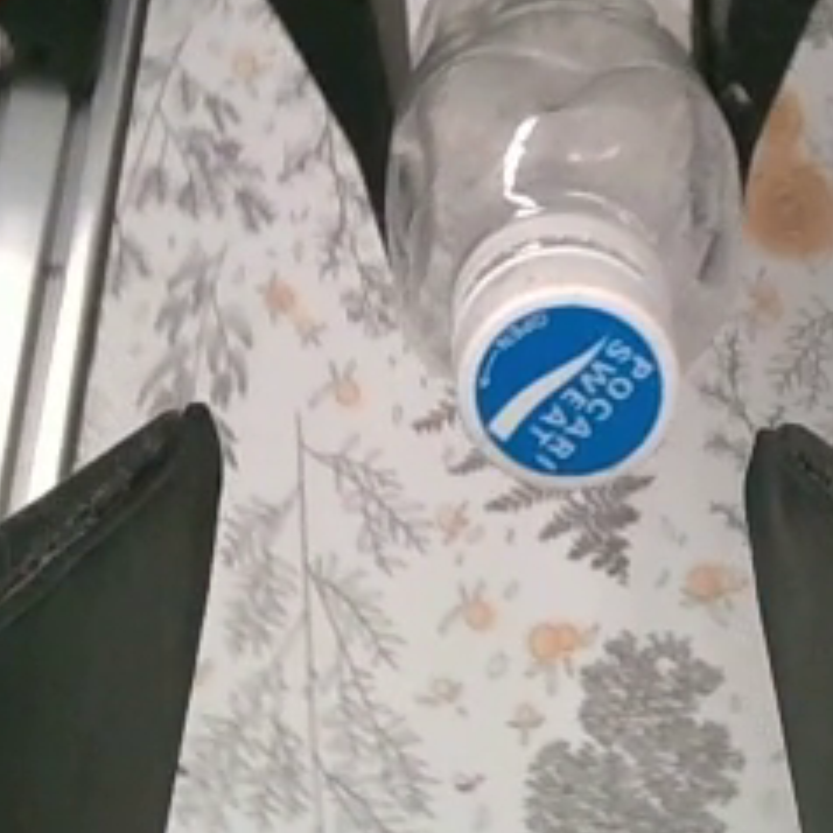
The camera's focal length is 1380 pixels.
Q1. To keep a napkin apart from the white cap at pixel (x=565, y=351), which side of the photo, left or right, should it be placed on?
A1. left

Q2. In standard image coordinates, is the x value of the white cap at pixel (x=565, y=351) greater than half the image width?
A2. yes

